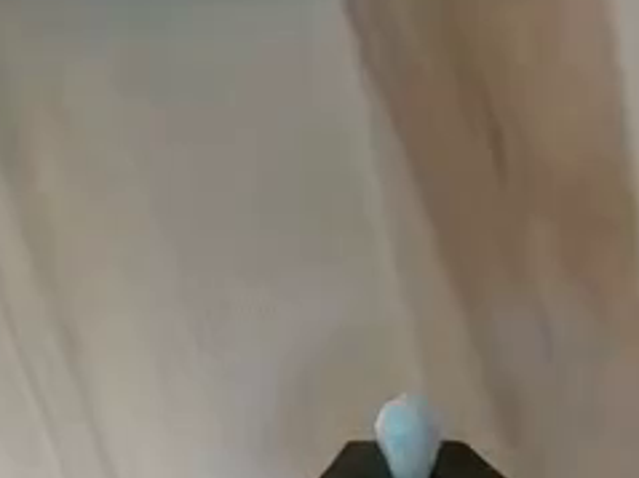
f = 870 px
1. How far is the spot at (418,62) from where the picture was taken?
~15.7 cm
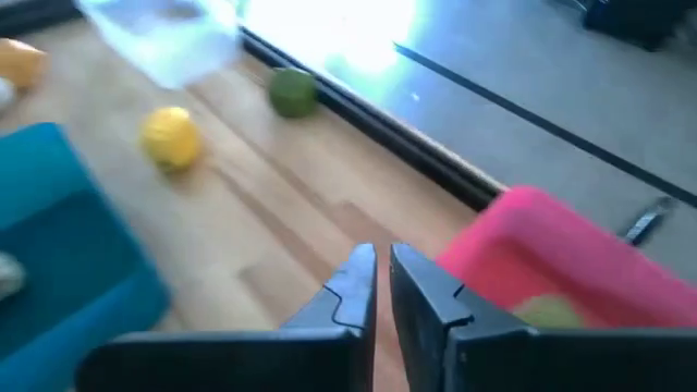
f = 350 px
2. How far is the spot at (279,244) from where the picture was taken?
~28.6 cm
